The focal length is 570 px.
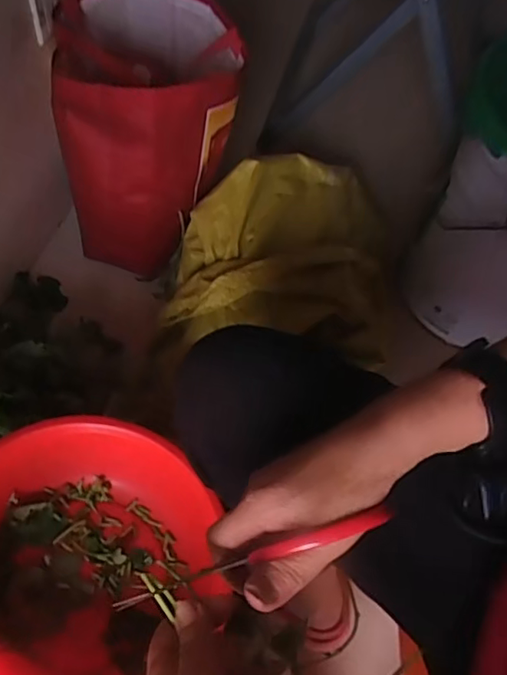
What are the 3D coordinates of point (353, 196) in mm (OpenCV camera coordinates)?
(183, -265, 1169)

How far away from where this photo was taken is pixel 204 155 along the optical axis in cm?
100.8

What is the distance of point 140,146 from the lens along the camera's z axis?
0.91 metres

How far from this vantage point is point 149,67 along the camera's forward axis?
3.556ft

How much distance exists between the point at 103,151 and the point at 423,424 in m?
0.75

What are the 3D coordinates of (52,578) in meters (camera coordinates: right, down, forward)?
(-0.214, 0.258, 0.569)

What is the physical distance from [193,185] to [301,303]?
1.003 ft

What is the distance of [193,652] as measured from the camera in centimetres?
29.6

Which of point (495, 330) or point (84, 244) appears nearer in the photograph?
point (495, 330)

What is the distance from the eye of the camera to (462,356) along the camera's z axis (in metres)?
0.39

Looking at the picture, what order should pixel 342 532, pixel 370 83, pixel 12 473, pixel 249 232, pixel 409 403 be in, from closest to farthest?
pixel 342 532, pixel 409 403, pixel 12 473, pixel 249 232, pixel 370 83

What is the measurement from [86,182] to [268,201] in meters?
0.33

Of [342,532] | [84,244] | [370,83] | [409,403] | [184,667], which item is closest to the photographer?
[184,667]

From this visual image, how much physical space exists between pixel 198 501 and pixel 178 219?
62.1cm

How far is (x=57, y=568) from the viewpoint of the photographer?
577 mm

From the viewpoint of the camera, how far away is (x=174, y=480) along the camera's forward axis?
0.59 metres

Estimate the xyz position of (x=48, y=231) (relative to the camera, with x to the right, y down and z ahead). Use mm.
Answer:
(-423, -217, 1151)

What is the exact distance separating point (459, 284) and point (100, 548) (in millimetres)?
745

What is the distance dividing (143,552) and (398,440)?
36.4cm

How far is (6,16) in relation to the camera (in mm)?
825

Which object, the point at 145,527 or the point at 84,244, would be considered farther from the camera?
the point at 84,244

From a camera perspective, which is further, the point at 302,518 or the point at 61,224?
the point at 61,224

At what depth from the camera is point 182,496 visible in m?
0.59
